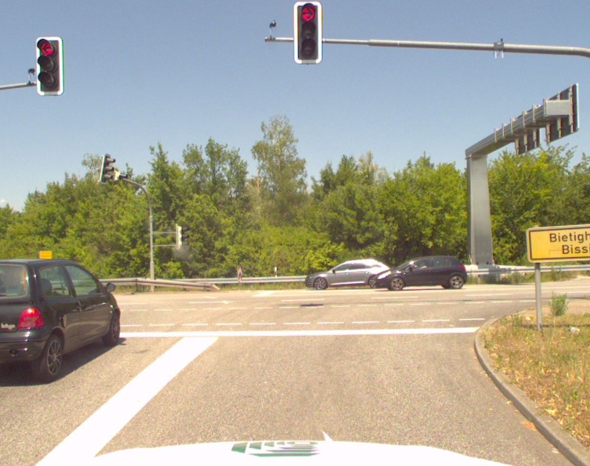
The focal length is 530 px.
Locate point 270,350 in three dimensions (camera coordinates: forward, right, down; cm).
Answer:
(760, -37, 165)

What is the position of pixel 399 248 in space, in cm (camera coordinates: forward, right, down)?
(3396, 654, 99)

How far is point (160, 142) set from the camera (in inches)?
1479

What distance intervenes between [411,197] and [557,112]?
10855 millimetres

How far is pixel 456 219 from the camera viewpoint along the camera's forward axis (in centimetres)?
3304

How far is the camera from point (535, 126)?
2539 cm

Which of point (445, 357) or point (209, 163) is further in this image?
point (209, 163)

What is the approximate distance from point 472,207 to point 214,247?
54.8 feet

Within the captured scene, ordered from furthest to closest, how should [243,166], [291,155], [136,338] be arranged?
[291,155] > [243,166] > [136,338]

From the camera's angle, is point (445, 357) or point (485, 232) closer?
point (445, 357)

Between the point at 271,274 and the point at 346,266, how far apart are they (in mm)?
7672

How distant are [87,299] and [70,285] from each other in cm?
47

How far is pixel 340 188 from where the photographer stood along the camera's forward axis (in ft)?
116

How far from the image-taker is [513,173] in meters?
37.6

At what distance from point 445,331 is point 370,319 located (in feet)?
6.64

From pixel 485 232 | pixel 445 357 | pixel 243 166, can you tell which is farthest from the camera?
pixel 243 166

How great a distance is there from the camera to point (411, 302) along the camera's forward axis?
14.6 meters

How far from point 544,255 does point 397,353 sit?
2799 mm

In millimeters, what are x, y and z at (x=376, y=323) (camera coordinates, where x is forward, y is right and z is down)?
(10217, 1528, 1706)

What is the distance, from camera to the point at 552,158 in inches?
1742

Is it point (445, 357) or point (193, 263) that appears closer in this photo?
point (445, 357)

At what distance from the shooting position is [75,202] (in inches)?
1977

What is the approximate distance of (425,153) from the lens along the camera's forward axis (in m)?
35.8
